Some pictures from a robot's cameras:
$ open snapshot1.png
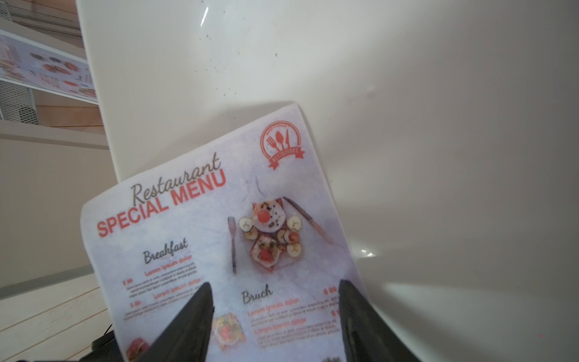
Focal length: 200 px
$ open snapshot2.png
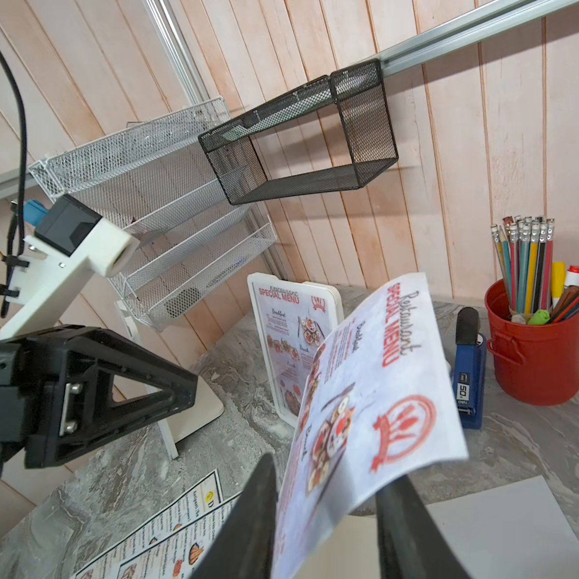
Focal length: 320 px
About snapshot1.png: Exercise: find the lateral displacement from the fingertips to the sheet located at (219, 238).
3.1 centimeters to the left.
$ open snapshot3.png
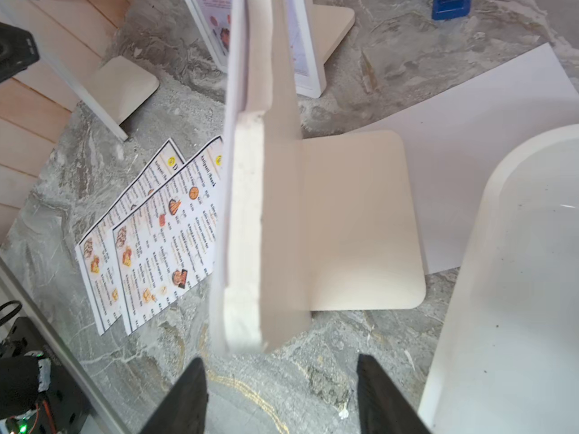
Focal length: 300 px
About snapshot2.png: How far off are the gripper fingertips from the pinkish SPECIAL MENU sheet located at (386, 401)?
Roughly 2.5 centimeters.
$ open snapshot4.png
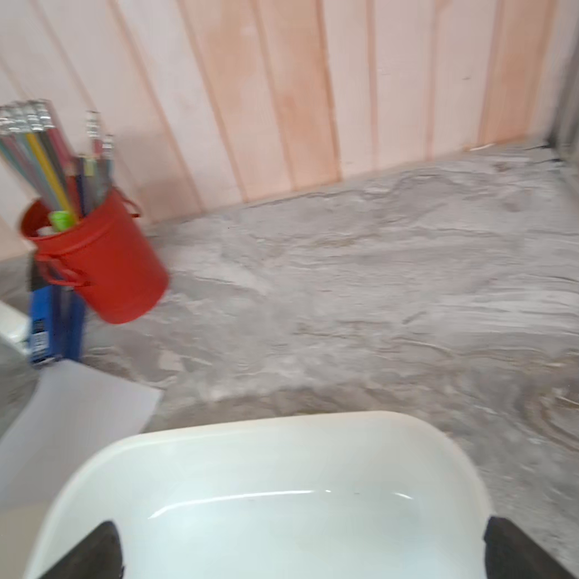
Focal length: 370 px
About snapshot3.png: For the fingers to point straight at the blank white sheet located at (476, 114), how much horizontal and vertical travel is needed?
16.4 centimeters to the right, 3.6 centimeters up.
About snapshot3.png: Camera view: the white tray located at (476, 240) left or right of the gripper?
Right.
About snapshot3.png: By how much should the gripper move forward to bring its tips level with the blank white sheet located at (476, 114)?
Roughly 20.3 centimeters.
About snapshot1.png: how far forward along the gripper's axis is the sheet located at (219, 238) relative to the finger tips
Roughly 1.8 centimeters.
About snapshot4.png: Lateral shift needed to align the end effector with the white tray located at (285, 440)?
1.5 centimeters to the left.
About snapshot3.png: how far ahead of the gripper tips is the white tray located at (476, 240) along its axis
Roughly 8.4 centimeters.
